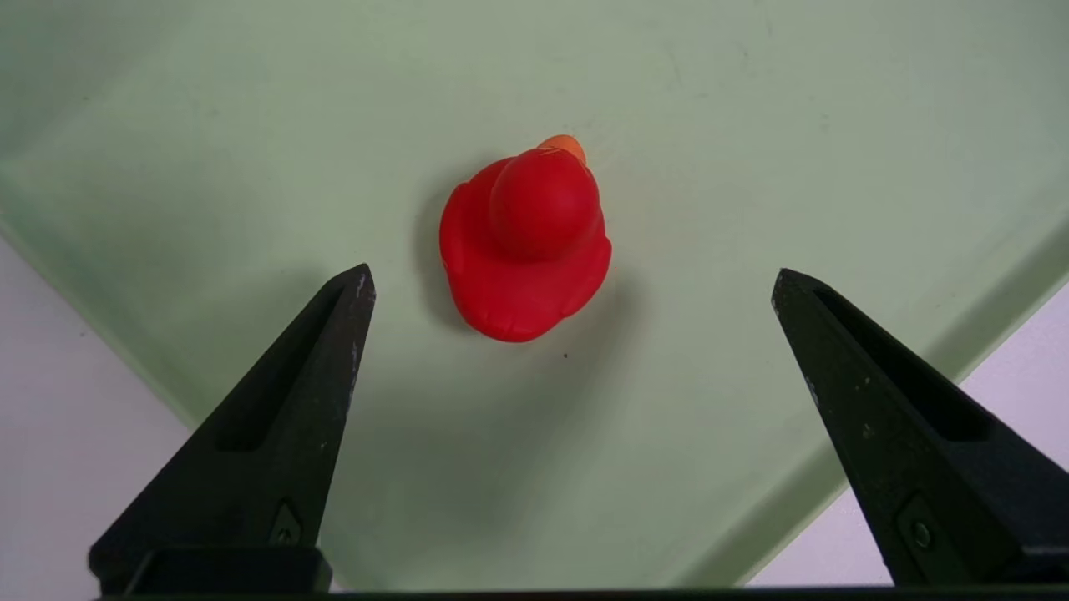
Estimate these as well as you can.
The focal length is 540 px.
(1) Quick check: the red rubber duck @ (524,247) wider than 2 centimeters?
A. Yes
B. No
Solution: A.
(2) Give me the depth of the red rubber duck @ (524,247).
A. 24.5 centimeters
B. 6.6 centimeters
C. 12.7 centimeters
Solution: C.
